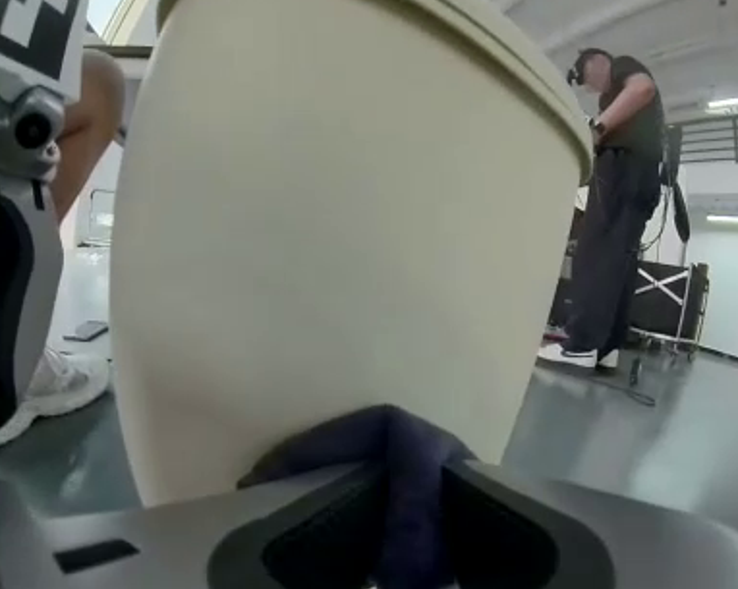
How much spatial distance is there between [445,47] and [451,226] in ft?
0.254

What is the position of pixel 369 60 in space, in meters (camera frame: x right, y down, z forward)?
(-0.002, -0.085, 0.092)

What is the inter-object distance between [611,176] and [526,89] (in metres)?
1.205

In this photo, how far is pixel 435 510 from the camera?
9.1 cm

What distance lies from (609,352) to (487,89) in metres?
1.363

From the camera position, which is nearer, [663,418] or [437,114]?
[437,114]

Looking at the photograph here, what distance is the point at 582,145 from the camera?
137mm

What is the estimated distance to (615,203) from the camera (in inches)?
34.46

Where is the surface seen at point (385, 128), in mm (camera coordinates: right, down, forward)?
(5, -61, 101)

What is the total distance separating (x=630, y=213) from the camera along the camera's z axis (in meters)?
0.848

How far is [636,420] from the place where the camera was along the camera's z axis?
56.3cm

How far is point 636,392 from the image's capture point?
2.578 ft

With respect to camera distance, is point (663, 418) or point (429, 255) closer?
point (429, 255)

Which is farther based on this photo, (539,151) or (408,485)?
(539,151)

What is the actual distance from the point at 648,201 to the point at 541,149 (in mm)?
1235

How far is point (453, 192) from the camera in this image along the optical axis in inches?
4.61

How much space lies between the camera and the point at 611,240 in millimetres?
905

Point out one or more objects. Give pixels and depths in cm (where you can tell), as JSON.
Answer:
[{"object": "person", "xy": [626, 197], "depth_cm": 84.3}, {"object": "bin", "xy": [331, 197]}, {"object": "cloth", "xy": [398, 487], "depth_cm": 9.5}]
